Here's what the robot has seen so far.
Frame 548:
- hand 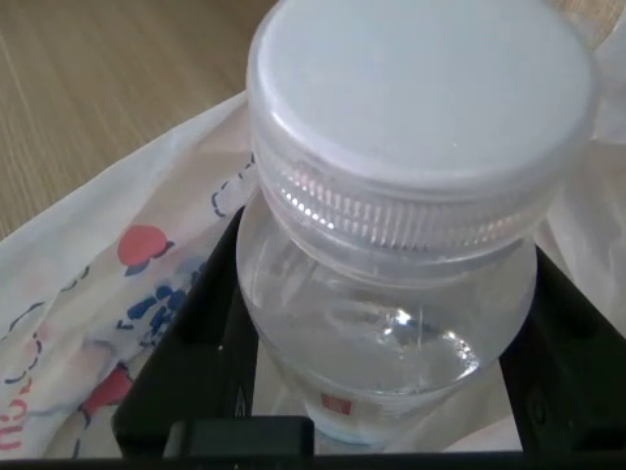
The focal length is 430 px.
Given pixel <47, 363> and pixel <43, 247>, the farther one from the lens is pixel <47, 363>.
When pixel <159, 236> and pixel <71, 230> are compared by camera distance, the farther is pixel <159, 236>.
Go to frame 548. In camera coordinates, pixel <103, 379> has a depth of 24.1 centimetres.
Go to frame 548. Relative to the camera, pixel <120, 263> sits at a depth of 22.6 centimetres.
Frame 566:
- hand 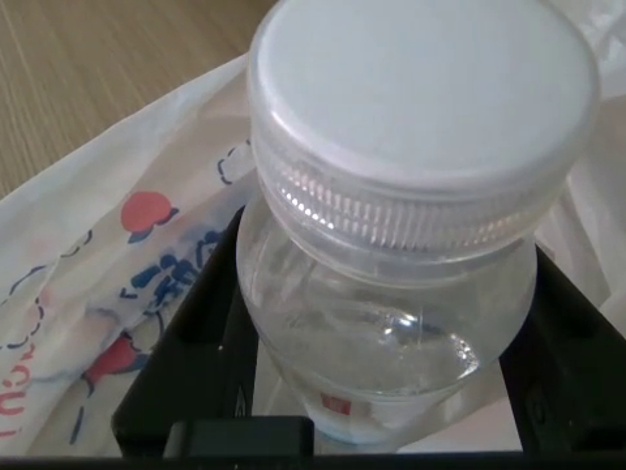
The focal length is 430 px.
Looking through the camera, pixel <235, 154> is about 23.4 centimetres away.
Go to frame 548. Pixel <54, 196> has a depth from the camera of 29.0 centimetres.
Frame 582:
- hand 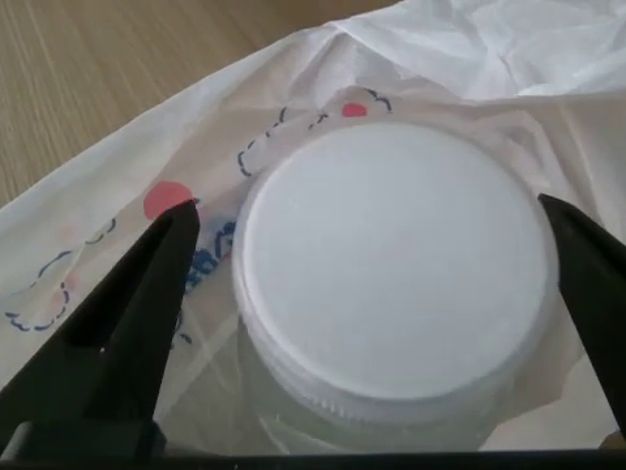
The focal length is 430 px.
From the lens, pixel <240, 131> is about 22.0 centimetres away.
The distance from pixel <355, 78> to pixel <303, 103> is 3.0 centimetres.
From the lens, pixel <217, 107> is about 20.4 centimetres away.
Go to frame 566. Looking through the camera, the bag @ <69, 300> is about 22.4 centimetres away.
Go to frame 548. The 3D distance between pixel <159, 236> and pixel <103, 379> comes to 8.7 centimetres.
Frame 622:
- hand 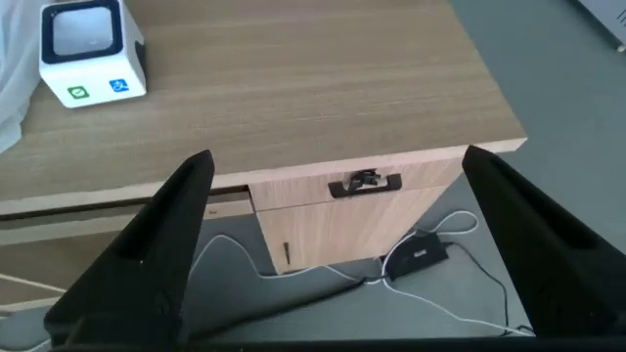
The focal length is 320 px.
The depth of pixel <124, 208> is 39.7 centimetres.
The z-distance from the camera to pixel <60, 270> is 76.1 centimetres.
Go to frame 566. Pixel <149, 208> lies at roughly 22.1 centimetres from the camera.
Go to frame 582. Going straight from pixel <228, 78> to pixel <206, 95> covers 1.3 centimetres.
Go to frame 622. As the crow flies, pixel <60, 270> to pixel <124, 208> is 55.2 centimetres.
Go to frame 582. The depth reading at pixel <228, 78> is 19.1 centimetres.
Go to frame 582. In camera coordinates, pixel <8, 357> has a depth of 20.2 centimetres.
